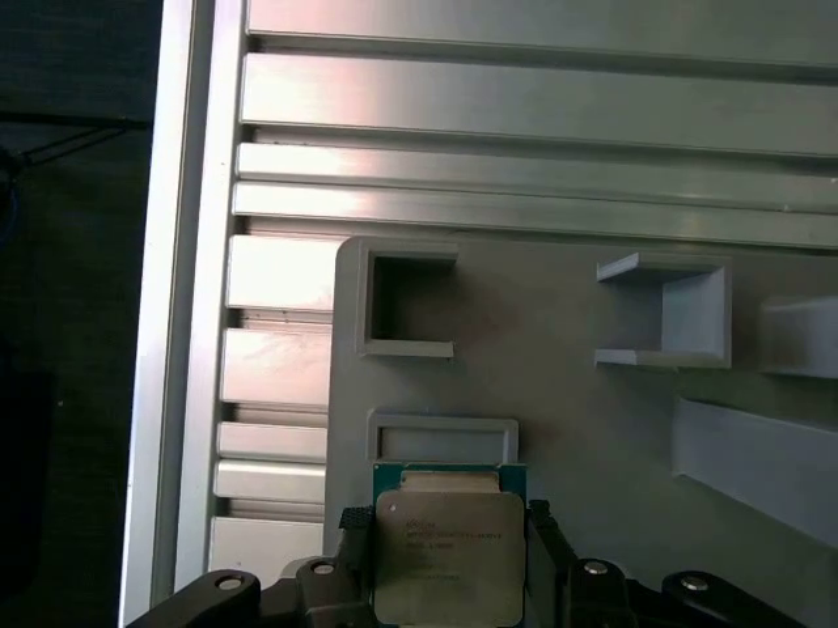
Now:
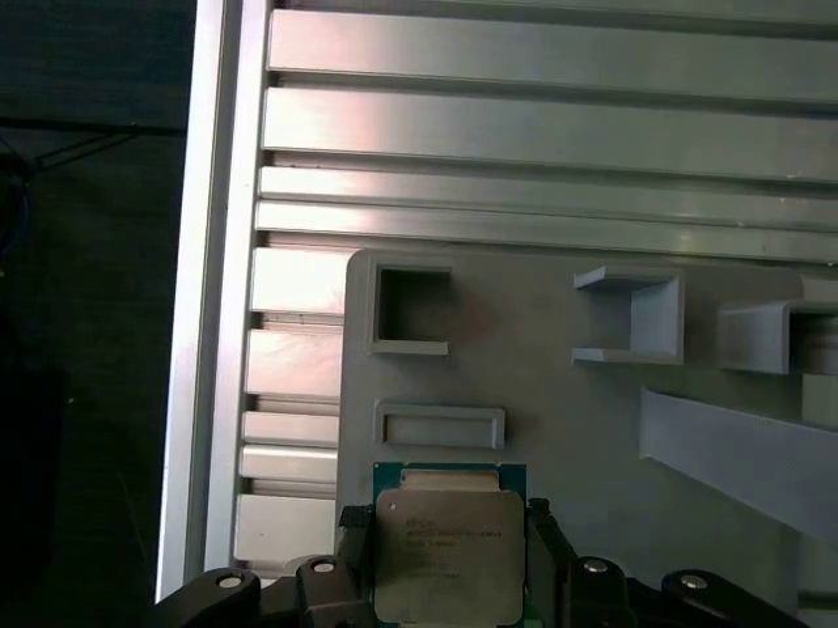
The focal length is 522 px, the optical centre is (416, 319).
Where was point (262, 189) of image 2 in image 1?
[240, 168]
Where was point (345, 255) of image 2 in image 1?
[334, 243]
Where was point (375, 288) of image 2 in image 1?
[367, 280]
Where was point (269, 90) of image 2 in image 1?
[248, 56]
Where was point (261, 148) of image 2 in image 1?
[239, 122]
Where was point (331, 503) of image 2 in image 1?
[317, 526]
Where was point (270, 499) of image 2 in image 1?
[248, 522]
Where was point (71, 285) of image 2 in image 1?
[60, 285]
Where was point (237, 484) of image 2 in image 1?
[211, 505]
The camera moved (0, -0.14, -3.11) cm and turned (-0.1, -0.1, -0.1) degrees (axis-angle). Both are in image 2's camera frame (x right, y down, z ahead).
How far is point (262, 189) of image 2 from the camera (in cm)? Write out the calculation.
Match in image 1: (240, 168)
Lens distortion: small
With the camera's turn undone = (240, 168) rotated by (0.1, 0.1, 0.1) degrees = (241, 167)
Disparity in y = 167 - 189 = -22 px
Pixels from centre = 167 - 319 = -152 px
Depth = (focal length * move down - pixels from centre * move ahead) / disparity = (522 * (-0.14) - (-152) * (-3.11)) / (-22) = (-73.08 - 472.72) / (-22) = -545.8 / (-22) = 24.8 cm
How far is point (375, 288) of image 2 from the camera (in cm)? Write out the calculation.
Match in image 1: (367, 280)
Lens distortion: small
With the camera's turn undone = (367, 280) rotated by (0.1, 0.1, 0.1) degrees = (368, 279)
Disparity in y = 279 - 288 = -9 px, too small to triangulate
Estimated depth ≈ 20.6 cm
